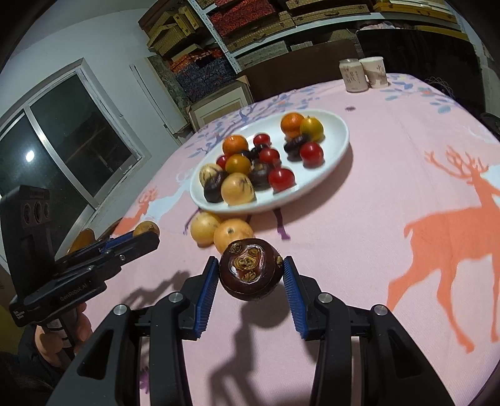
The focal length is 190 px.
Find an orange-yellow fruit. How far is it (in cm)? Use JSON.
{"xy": [231, 230], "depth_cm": 19.0}
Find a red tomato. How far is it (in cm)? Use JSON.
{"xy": [282, 178], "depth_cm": 21.0}
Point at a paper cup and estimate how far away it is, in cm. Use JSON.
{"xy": [379, 71], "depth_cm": 30.6}
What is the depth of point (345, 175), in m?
0.211
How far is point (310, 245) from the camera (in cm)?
17.4
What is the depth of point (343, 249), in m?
0.154
